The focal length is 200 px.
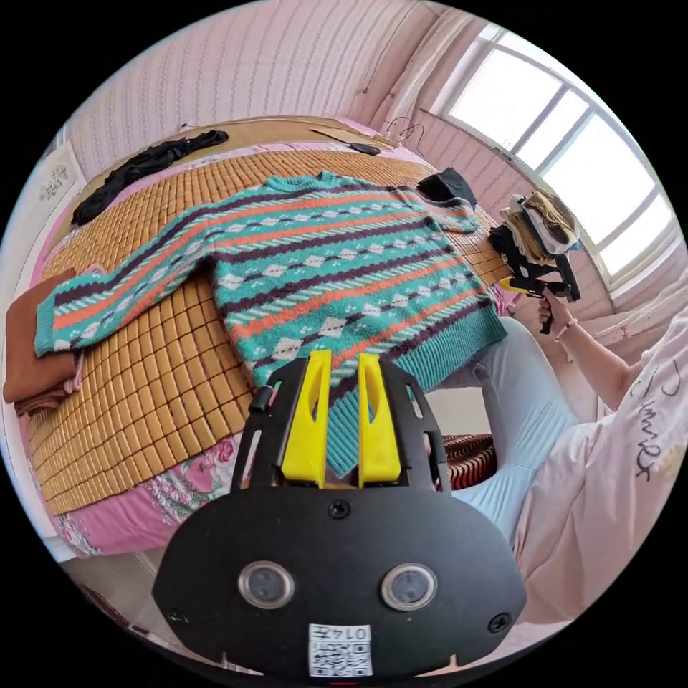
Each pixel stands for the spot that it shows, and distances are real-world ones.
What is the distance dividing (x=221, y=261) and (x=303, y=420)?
0.295m

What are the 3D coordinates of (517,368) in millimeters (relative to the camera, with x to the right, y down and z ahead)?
(387, 36, 361)

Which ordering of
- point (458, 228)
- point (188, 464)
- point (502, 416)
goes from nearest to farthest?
1. point (188, 464)
2. point (502, 416)
3. point (458, 228)

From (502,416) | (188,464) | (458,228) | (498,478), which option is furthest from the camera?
(458,228)

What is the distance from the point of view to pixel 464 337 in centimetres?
37.3

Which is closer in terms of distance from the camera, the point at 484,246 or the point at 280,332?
the point at 280,332

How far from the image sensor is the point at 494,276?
0.549m

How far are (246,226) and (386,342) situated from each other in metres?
0.333

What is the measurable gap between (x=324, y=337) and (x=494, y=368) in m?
0.414

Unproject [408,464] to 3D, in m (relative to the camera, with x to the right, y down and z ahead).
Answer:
(0.022, 0.039, 0.063)

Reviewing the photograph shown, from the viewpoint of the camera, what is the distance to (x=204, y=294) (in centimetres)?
26.4

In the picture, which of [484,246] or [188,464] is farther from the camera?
[484,246]

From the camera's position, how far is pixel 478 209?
78.4 centimetres

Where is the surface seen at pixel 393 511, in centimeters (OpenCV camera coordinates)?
(1.3, 4.4, 4.5)

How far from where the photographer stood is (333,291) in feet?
1.005

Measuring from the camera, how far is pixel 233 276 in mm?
268

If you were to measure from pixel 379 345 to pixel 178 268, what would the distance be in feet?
1.153

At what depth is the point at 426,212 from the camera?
48.2 centimetres

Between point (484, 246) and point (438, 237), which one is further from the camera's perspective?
point (484, 246)

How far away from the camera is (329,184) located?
1.412 feet

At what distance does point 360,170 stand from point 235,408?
2.699ft

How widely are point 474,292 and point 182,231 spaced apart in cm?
65.3

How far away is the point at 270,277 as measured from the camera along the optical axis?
287mm
